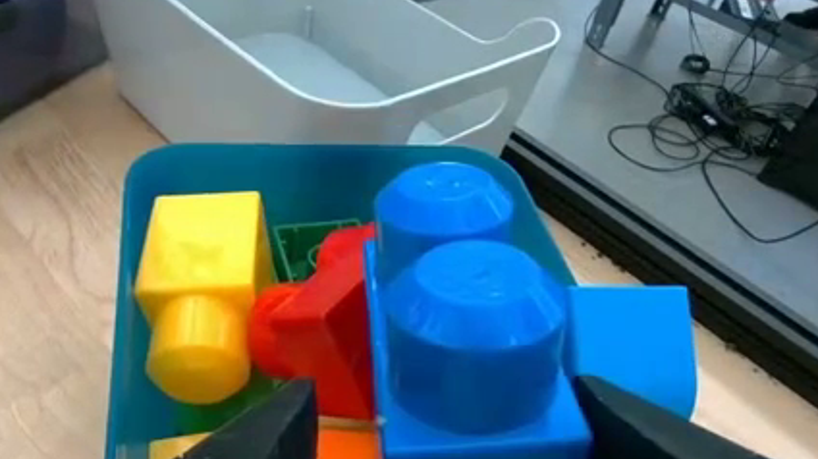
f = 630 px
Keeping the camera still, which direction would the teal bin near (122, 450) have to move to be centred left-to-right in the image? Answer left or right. right
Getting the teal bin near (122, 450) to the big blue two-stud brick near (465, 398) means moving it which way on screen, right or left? right
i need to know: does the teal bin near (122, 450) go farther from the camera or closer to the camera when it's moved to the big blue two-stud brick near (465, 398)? closer
